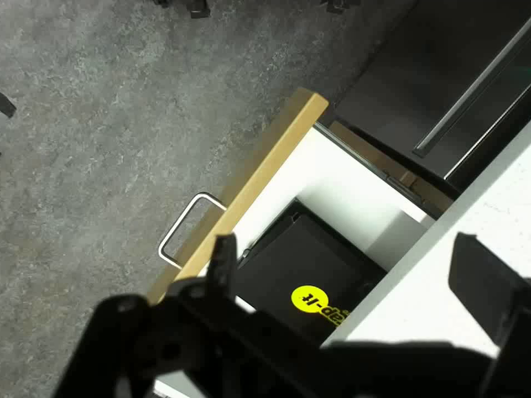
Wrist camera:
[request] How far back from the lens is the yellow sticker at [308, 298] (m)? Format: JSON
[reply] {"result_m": 0.542}
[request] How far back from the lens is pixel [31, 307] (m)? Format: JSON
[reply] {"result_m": 1.394}
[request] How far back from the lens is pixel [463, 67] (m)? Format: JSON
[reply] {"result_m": 0.634}
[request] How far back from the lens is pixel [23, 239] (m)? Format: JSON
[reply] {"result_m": 1.315}
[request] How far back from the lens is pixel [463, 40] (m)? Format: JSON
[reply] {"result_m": 0.679}
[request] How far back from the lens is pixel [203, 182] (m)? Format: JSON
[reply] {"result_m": 1.273}
